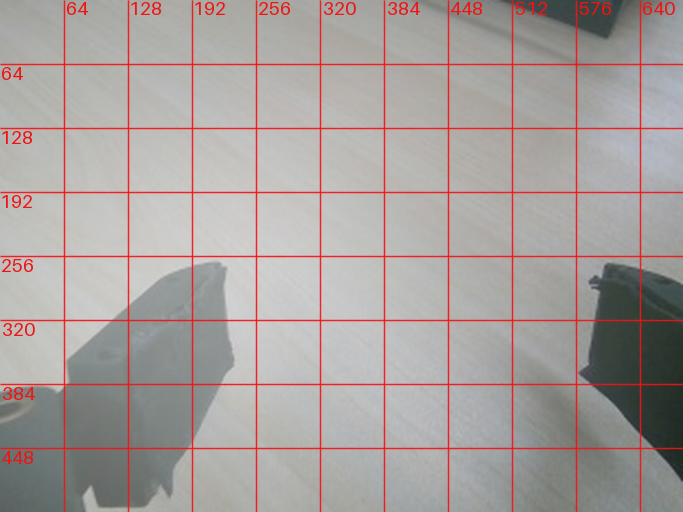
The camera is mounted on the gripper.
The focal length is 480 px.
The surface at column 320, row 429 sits 4.4 in from the camera.
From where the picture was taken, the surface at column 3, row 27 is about 9.0 in away.
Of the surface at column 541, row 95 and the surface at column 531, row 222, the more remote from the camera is the surface at column 541, row 95.
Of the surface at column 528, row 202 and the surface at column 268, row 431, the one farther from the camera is the surface at column 528, row 202.
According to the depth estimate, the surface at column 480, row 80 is 7.2 in from the camera.
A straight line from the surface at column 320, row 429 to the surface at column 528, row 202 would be 3.6 in long.
